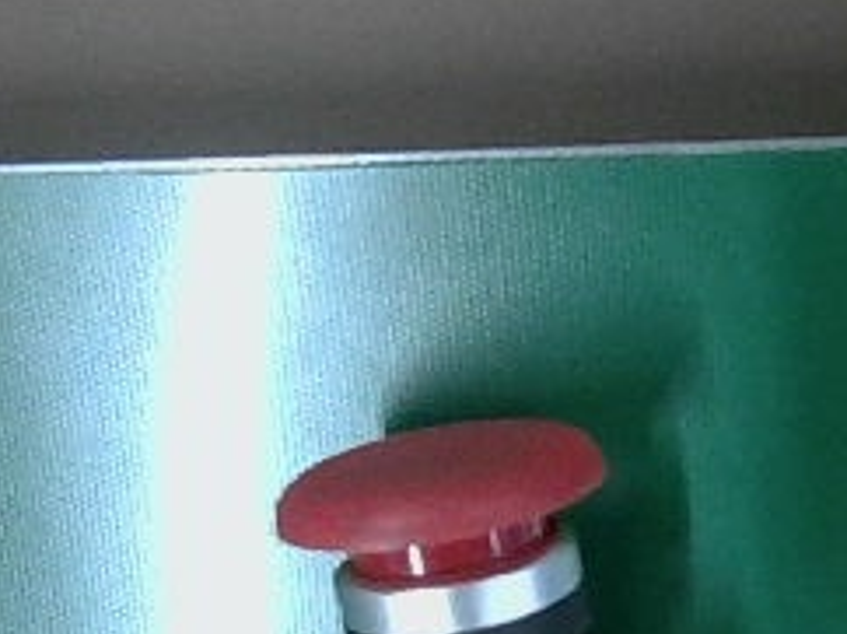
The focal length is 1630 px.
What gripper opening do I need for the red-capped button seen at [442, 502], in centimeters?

1.8cm

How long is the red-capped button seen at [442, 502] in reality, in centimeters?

3.7cm

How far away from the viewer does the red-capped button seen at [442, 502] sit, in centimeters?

17.7cm

